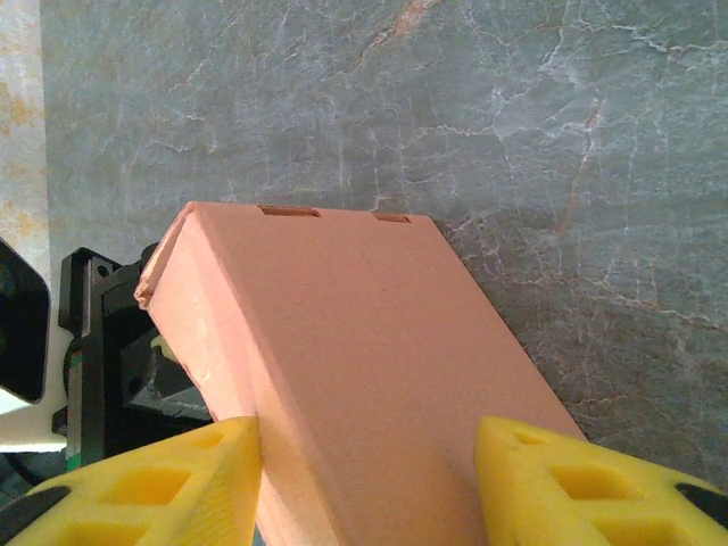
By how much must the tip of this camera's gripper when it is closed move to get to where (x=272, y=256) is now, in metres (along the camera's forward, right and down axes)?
(0.014, -0.024, -0.038)

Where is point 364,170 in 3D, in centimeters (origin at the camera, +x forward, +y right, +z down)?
(19.7, -0.2, -4.4)

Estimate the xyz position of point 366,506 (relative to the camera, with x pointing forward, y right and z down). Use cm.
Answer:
(7.8, 0.0, 4.2)

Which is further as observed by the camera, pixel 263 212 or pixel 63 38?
pixel 63 38

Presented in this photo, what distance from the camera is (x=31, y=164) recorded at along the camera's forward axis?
0.561m

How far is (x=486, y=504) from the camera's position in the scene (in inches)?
3.46

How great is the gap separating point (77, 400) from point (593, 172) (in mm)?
173

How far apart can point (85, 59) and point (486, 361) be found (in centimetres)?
47.5

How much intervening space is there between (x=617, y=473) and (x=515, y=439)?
0.053 ft

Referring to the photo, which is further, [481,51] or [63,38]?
[63,38]

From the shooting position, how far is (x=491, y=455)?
8.3 centimetres

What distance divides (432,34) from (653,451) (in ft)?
0.522

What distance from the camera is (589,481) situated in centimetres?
7.1

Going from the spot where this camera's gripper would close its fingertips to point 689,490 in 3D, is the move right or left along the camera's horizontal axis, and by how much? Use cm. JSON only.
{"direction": "right", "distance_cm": 4.5}

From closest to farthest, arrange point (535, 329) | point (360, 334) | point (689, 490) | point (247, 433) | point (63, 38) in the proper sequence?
point (689, 490) < point (247, 433) < point (360, 334) < point (535, 329) < point (63, 38)

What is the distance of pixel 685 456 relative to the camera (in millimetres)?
126

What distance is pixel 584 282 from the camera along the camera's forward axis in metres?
0.139

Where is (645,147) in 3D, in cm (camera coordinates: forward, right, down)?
(12.5, 7.8, -3.5)

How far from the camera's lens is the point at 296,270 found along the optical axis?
0.109 meters

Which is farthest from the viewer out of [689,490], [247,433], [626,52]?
[626,52]

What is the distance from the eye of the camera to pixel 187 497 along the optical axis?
6.1 centimetres

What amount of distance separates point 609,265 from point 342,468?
101mm

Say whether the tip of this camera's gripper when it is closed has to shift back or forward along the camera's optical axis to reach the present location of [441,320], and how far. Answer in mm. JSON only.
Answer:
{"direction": "forward", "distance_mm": 36}

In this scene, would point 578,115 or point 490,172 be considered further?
point 490,172

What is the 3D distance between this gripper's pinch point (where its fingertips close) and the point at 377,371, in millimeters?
14

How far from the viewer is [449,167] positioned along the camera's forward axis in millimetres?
167

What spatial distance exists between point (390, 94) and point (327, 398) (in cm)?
13.7
